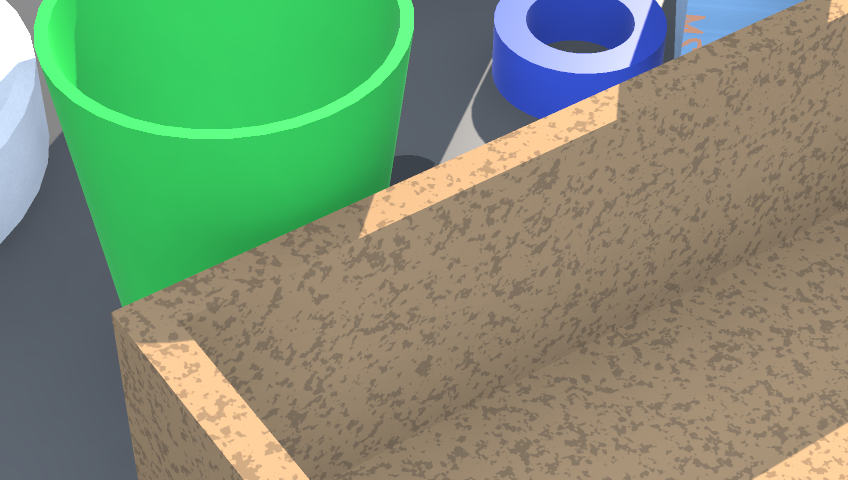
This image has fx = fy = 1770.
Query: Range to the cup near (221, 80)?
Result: 17.0 inches
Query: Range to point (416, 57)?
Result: 21.1 inches
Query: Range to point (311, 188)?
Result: 14.5 inches
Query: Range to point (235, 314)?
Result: 14.1 inches
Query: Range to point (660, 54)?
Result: 20.2 inches
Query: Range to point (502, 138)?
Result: 15.4 inches
